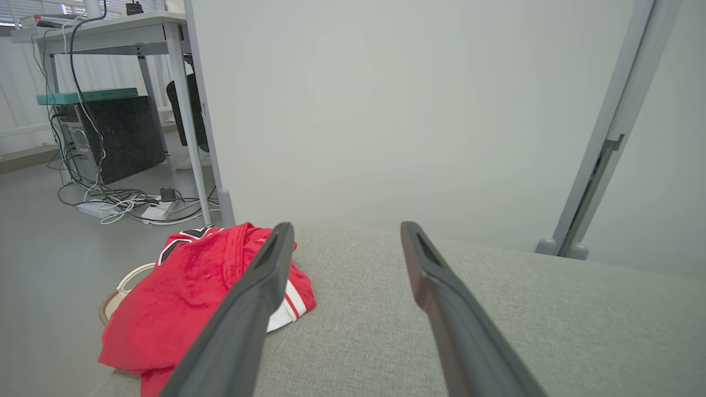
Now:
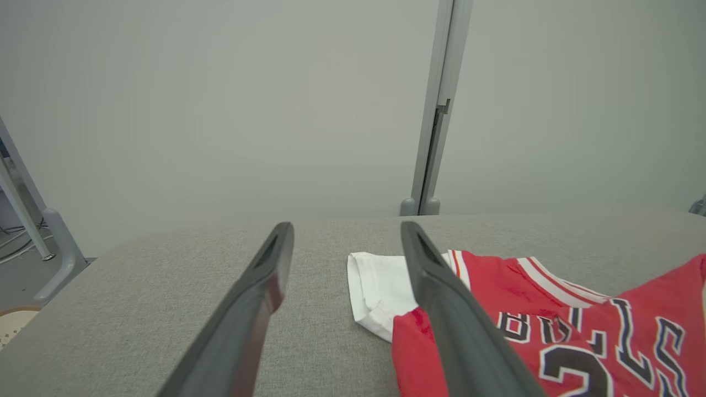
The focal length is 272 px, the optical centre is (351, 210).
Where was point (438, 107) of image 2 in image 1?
[607, 141]
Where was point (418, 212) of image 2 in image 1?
[558, 254]
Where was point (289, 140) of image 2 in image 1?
[430, 159]
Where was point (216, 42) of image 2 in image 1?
[384, 66]
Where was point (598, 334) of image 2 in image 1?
out of view
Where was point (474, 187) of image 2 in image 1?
[637, 241]
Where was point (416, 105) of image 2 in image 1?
[580, 137]
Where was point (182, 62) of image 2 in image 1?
[352, 82]
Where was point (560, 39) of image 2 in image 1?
out of view
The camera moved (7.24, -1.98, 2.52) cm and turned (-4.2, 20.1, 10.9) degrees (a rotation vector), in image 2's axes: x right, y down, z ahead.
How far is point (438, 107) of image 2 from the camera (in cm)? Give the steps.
In image 1: (607, 141)
Lens distortion: too large to triangulate
Estimated depth: about 65.3 cm
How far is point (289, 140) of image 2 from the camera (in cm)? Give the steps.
In image 1: (430, 159)
Lens distortion: small
Corrected for the turn = (430, 159) rotated by (4.2, -20.1, -10.9) degrees = (321, 135)
Shift in x = 321 - 289 = 32 px
Pixels from centre = 321 - 351 = -30 px
Depth = (focal length * move right - pixels from centre * move ahead) / shift = (272 * 7.24 - (-30) * 2.52) / 32 = (1969.28 - (-75.6)) / 32 = 2044.88 / 32 = 63.9 cm
